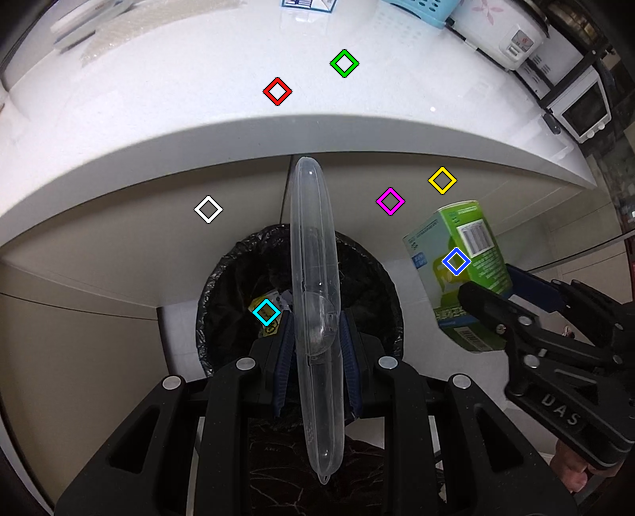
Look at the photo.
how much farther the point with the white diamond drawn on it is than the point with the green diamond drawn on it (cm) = 8.3
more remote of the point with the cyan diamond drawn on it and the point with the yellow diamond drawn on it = point with the cyan diamond drawn on it
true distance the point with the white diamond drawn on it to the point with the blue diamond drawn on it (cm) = 22.2
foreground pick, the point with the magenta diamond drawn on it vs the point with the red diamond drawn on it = point with the red diamond drawn on it
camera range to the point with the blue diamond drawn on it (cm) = 12.9
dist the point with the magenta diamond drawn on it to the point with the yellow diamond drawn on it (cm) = 7.9
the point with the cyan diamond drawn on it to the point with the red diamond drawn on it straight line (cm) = 44.5
